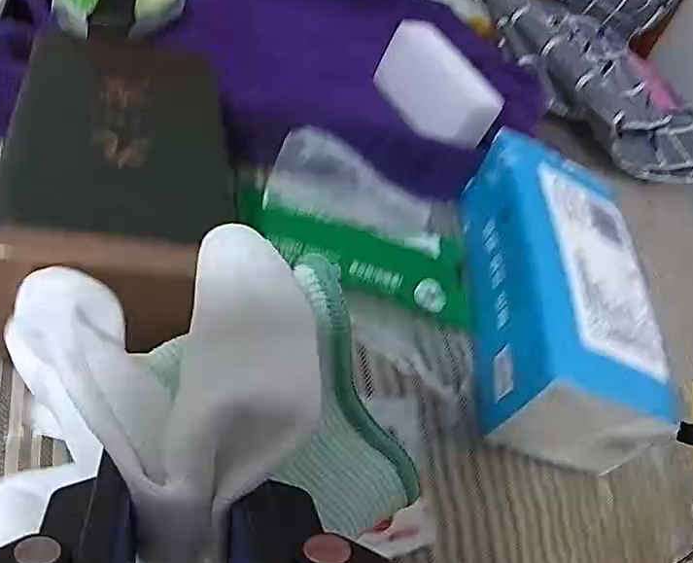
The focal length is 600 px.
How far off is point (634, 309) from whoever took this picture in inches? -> 10.6 inches
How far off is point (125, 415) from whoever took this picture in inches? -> 4.1 inches
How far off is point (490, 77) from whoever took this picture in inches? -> 16.4 inches
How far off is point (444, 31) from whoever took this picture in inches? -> 18.0 inches
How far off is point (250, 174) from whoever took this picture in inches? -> 11.5 inches
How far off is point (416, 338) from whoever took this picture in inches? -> 11.0 inches
